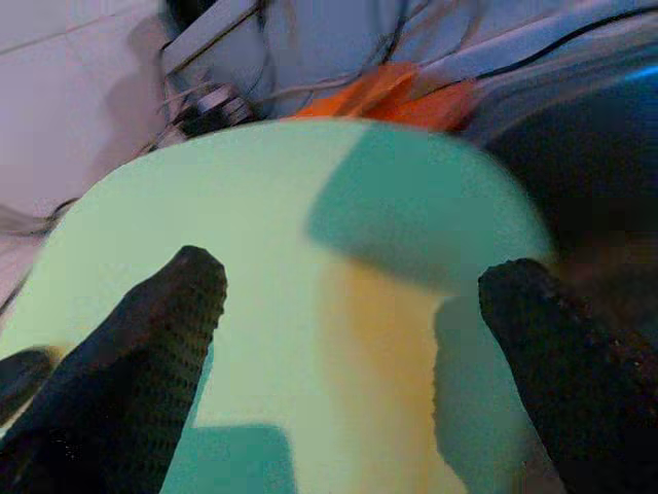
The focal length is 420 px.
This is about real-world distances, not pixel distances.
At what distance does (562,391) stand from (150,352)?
6.9 centimetres

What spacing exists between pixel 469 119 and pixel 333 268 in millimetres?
286

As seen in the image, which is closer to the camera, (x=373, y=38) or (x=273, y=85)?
(x=373, y=38)

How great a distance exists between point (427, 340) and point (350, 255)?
0.155 feet

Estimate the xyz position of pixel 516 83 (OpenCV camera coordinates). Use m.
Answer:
(0.175, -0.145, 0.380)

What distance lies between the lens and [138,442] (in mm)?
61

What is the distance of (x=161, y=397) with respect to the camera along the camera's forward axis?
0.222ft

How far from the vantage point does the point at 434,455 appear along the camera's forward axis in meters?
0.094

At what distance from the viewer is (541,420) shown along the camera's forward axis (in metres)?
0.076

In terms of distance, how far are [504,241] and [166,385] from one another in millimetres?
94

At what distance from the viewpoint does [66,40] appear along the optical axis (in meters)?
0.708

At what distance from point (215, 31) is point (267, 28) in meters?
0.111

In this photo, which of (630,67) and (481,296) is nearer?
(481,296)

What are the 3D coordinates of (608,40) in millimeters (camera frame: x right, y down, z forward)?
(243, -173, 354)

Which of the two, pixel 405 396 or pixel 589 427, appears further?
pixel 405 396

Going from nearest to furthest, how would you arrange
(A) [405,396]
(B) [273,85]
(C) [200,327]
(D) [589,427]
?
(D) [589,427], (C) [200,327], (A) [405,396], (B) [273,85]

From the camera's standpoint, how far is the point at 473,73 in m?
0.440

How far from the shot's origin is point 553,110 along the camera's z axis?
33.1cm

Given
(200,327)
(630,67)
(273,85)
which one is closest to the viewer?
(200,327)

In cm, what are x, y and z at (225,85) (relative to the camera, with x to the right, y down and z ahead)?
(-17.9, -26.6, 70.8)

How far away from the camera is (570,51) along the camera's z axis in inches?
14.88

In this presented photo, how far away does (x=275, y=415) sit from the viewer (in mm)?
115

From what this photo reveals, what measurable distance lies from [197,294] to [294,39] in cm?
54.7
